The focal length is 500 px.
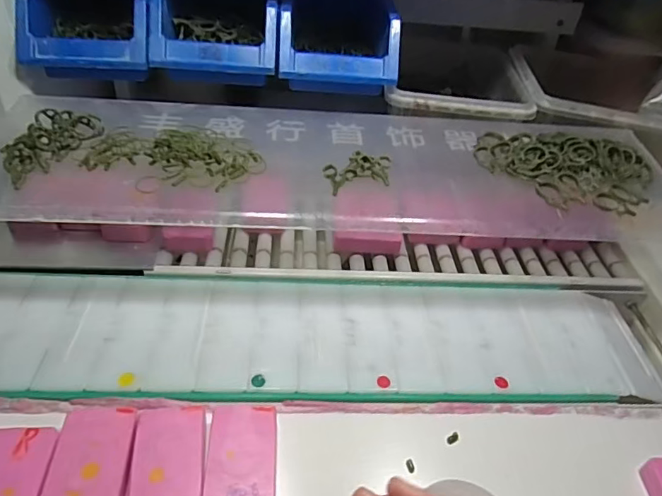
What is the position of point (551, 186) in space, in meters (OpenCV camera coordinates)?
(0.197, -0.055, 0.442)

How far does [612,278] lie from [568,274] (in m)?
0.044

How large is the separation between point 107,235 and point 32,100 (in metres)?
0.154

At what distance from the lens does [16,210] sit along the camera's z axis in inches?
14.84

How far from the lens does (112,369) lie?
37.9 centimetres

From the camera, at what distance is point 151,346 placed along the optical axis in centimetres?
39.5

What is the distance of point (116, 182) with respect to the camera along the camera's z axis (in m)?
0.402

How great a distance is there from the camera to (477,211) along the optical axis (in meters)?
0.413

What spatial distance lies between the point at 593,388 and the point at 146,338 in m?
0.357

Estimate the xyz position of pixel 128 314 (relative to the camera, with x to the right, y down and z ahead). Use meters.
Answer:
(-0.166, 0.055, 0.418)

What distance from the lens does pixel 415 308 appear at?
448 millimetres

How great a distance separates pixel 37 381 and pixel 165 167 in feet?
0.604

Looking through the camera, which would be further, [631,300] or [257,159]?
[631,300]

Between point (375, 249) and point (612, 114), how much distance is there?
30.4 centimetres

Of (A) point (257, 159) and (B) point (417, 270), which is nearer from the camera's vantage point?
(A) point (257, 159)

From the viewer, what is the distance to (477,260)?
0.521 metres

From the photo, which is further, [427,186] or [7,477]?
[427,186]

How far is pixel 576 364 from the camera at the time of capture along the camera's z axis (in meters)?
0.415

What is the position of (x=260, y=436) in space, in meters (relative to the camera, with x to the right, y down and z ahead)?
(-0.047, 0.125, 0.337)

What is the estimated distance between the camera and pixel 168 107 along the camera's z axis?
1.597ft

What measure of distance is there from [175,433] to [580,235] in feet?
1.131

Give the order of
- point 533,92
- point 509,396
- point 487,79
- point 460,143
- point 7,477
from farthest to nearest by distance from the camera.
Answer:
point 487,79 → point 533,92 → point 460,143 → point 509,396 → point 7,477

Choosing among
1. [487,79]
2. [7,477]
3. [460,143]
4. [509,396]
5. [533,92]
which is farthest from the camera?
[487,79]
